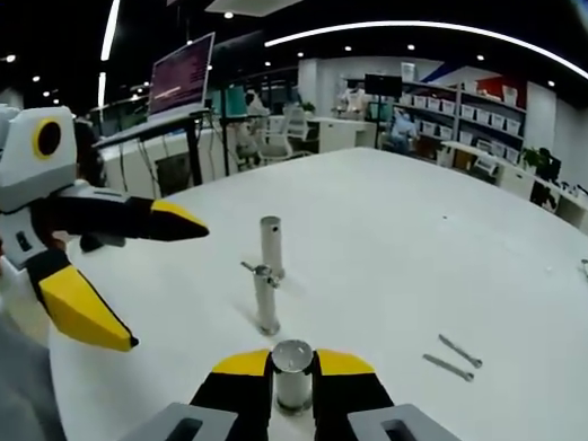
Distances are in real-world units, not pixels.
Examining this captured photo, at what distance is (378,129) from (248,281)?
3919mm

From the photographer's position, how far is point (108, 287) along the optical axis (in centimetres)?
21.8

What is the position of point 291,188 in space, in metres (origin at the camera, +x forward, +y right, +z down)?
(0.502, -0.004, -0.067)

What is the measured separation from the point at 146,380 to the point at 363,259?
259 mm

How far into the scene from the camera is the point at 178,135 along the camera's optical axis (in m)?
1.935

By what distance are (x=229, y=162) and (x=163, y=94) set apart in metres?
1.489

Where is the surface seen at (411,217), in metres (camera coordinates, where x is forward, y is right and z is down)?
(0.389, 0.208, -0.010)

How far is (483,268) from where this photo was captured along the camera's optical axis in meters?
0.251

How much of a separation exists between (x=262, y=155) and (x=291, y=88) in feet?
14.722

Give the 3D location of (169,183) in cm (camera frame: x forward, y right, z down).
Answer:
(208.7, -119.6, -38.7)

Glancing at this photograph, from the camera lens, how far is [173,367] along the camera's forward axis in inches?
5.64

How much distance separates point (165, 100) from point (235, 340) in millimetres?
779

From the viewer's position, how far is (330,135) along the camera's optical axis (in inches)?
134.51

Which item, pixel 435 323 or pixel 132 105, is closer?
pixel 435 323

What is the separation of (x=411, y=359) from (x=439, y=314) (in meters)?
0.067

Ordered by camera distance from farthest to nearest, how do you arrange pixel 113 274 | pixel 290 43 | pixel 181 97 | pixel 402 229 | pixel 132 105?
pixel 290 43 > pixel 132 105 > pixel 181 97 > pixel 402 229 > pixel 113 274

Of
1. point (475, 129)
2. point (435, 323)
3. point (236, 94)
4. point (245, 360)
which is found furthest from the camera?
point (475, 129)

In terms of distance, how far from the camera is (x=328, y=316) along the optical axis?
20.0 cm

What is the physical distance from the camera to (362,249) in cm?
29.7

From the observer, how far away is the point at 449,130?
155.91 inches

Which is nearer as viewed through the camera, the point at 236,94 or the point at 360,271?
the point at 360,271

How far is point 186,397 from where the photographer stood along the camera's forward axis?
0.121m

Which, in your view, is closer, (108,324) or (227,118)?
(108,324)
